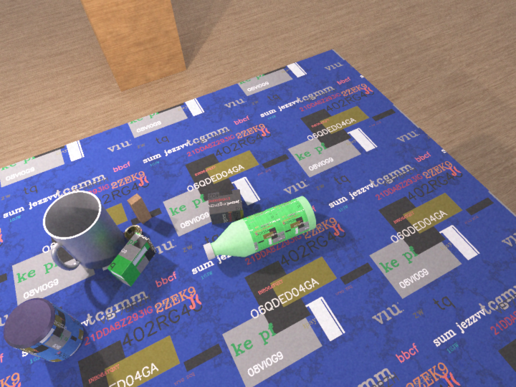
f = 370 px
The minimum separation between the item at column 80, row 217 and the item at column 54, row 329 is 6.9 cm.
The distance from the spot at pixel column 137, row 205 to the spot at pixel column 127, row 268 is 12.8 cm.
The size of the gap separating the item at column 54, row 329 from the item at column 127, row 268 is 9.3 cm.
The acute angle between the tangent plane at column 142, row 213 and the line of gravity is 0 deg.
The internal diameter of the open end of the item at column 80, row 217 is 9.2 cm.
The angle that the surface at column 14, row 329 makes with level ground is 0 deg.
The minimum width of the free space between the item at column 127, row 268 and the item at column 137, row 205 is 4.9 cm.
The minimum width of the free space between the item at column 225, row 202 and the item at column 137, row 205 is 12.4 cm.
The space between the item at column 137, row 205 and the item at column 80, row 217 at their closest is 4.1 cm.
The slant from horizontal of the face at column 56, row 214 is 90 deg.
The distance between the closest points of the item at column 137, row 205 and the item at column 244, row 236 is 14.8 cm.
